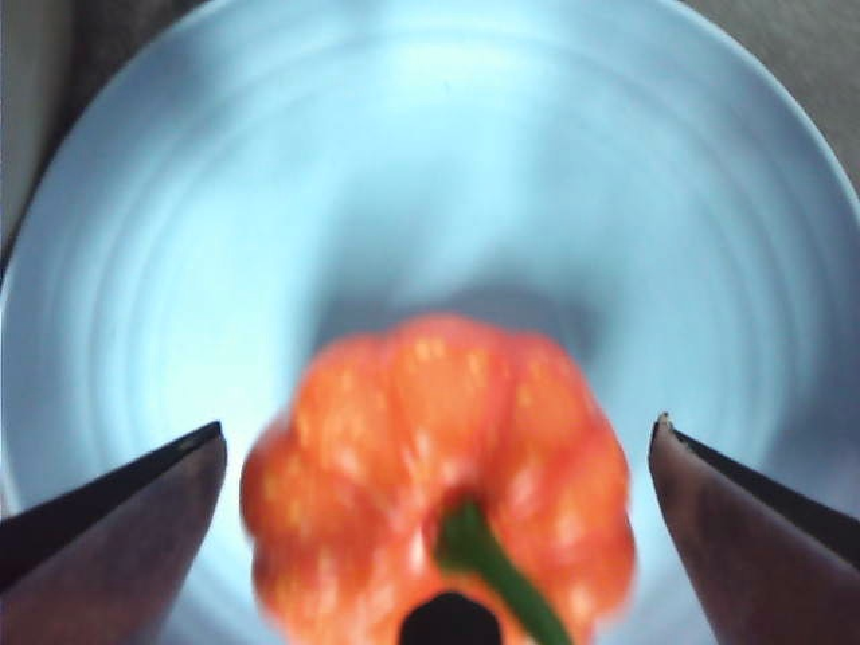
- Is the target, the plate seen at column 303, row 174, left or right of where the fingers are?
- left
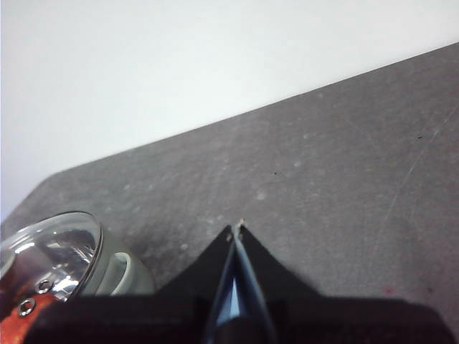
- Is the target, the lid, left or right of where the fingers are?
- left
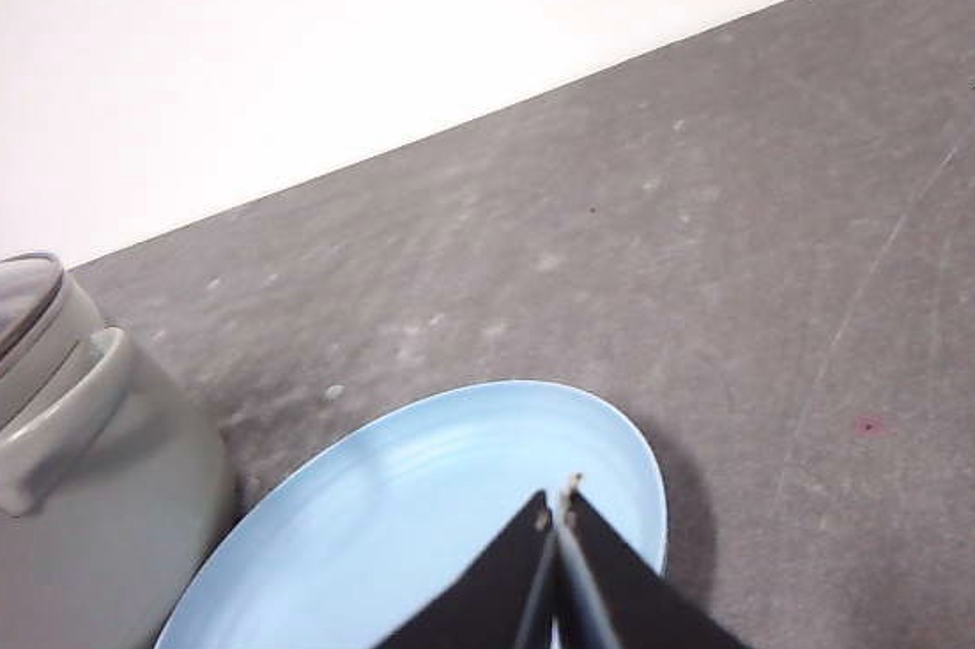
- Is the target, the blue plate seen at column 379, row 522, left or right of where the fingers are?
- left
